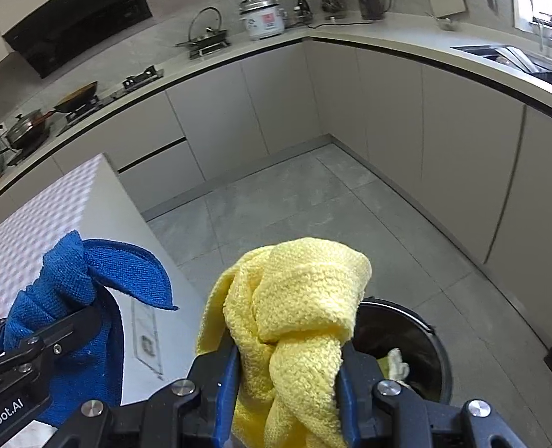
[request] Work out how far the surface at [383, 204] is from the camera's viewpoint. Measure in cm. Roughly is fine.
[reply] 151 centimeters
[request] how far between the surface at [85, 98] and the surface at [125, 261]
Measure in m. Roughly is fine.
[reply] 1.96 meters
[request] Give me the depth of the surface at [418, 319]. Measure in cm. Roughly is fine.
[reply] 36 centimeters
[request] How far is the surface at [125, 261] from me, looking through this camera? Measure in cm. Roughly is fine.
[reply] 16 centimeters
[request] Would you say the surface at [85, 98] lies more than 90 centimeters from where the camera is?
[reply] Yes
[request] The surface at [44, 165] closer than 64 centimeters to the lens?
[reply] No
